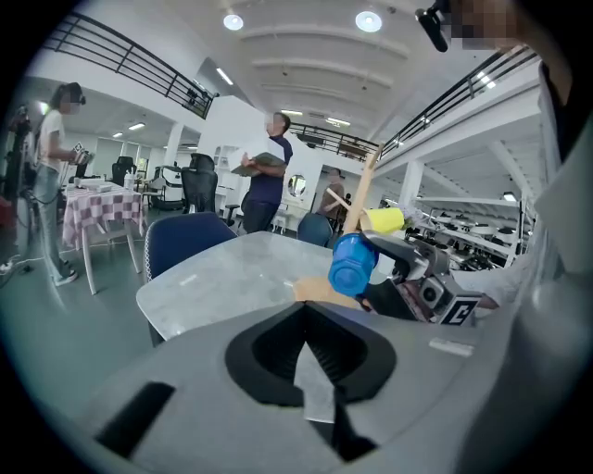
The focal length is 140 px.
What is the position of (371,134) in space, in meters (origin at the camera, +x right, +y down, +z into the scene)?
(3.407, -4.851, 5.579)

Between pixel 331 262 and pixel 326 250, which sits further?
pixel 326 250

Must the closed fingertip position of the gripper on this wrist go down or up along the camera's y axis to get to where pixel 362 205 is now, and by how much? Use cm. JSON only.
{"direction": "up", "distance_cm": 11.1}

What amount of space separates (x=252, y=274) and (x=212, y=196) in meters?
1.26

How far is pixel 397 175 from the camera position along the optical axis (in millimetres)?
3344

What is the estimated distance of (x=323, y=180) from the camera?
17.643 feet

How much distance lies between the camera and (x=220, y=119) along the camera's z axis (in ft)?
9.96

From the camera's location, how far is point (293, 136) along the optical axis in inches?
123.81

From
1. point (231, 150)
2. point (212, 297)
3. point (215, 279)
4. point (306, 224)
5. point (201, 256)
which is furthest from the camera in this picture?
point (231, 150)

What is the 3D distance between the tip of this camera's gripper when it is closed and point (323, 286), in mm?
264

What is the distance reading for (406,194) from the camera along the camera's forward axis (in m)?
2.25

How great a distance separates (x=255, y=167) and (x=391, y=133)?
21.795 feet

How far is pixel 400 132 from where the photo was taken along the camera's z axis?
9.578 ft

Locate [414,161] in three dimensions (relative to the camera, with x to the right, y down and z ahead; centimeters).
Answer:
(218.0, -139.3, 207.8)

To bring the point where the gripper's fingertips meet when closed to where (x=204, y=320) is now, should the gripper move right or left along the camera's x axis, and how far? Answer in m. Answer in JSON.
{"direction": "left", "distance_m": 0.162}

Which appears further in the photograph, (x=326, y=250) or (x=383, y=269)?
(x=326, y=250)

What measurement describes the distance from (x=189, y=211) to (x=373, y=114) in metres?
7.77

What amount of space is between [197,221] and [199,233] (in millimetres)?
41

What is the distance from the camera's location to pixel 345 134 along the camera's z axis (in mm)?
4291

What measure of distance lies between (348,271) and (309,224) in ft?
5.25

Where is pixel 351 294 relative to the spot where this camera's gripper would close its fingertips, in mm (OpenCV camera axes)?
(52, 20, 44)

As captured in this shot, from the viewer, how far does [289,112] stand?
6.09 meters

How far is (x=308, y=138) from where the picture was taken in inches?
179.80

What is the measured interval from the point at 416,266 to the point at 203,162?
1621mm

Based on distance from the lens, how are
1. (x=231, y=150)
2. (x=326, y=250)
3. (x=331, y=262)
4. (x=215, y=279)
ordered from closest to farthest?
1. (x=215, y=279)
2. (x=331, y=262)
3. (x=326, y=250)
4. (x=231, y=150)

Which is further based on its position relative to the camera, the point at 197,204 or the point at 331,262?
the point at 197,204

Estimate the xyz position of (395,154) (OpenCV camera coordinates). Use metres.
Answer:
(2.257, -1.921, 2.729)
